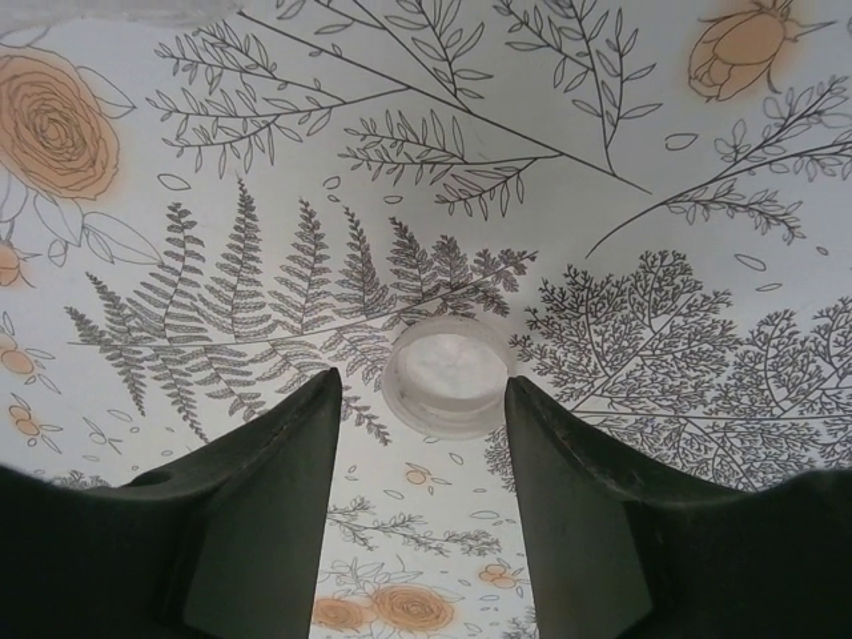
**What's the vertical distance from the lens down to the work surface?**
13.3 centimetres.

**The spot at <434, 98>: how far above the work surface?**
0.0 centimetres.

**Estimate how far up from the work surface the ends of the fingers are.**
1.8 centimetres.

